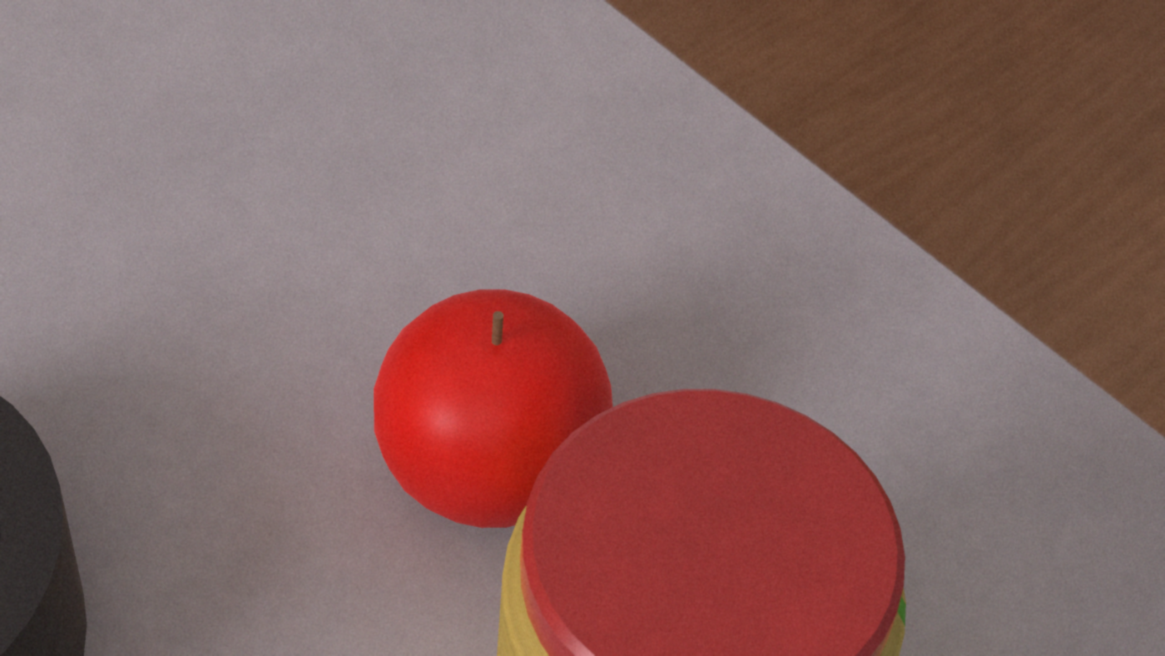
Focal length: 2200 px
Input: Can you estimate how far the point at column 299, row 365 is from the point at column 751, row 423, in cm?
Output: Approx. 16.5 cm.
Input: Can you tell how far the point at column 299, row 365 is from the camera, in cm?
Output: Approx. 59.2 cm.
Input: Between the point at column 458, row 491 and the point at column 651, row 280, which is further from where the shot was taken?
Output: The point at column 651, row 280.
